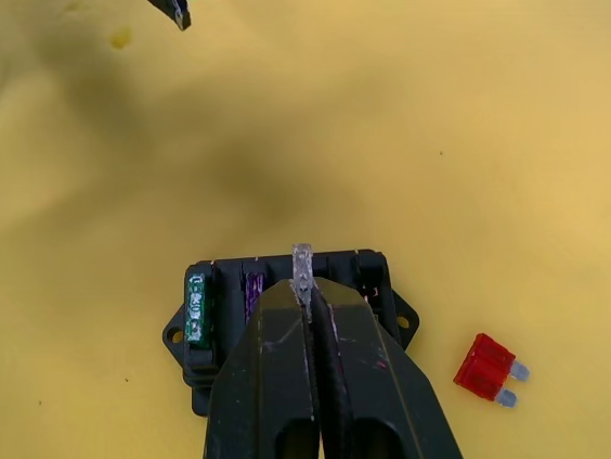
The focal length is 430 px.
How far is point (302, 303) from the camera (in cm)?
8.4
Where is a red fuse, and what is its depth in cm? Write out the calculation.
Pixel: (488, 368)
Edges: (482, 397), (507, 349)
Apparent span = √((507 − 482)² + (397 − 349)²) = 54 px
Actual span ≈ 1.8 cm
Distance = focal length × actual span ÷ apparent span = 430 × 1.8 ÷ 54 = 14.3 cm
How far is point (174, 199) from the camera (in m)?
0.165
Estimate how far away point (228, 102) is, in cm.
18.2
